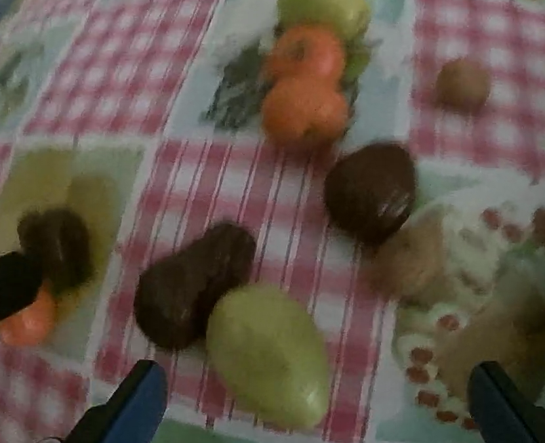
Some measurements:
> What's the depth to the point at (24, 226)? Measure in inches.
Roughly 7.0 in.
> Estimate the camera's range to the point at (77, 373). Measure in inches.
Roughly 6.5 in.
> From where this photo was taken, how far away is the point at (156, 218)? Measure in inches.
Roughly 7.4 in.
